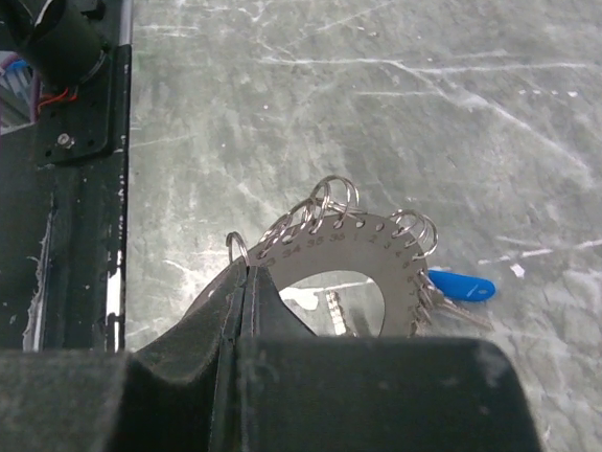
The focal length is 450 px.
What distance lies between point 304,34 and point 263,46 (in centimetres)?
3.5

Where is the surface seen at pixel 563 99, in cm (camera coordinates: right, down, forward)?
(17.2, -8.3, 30.7)

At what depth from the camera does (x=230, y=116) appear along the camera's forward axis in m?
0.354

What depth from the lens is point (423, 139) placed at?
31.6 cm

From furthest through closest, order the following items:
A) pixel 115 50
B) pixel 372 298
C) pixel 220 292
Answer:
pixel 115 50, pixel 372 298, pixel 220 292

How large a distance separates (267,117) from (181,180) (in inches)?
3.20

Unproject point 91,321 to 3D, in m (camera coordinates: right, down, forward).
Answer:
(-0.148, 0.068, 0.310)

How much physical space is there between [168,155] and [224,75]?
8.2 cm

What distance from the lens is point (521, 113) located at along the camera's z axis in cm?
31.0

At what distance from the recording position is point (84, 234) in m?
0.337

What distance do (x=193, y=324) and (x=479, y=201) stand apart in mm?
243

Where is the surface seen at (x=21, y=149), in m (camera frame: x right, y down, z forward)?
(-0.245, -0.067, 0.377)

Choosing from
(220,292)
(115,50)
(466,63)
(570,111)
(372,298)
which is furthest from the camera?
(115,50)

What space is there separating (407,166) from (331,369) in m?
0.290

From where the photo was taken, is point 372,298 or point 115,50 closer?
point 372,298

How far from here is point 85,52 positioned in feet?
1.193

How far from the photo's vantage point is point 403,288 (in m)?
0.206

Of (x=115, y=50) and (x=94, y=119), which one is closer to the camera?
(x=94, y=119)

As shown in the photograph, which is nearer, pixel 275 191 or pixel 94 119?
pixel 275 191

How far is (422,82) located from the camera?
0.332 m

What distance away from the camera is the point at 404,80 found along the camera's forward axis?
13.21 inches

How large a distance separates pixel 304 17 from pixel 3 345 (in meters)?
0.345

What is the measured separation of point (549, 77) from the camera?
315 mm
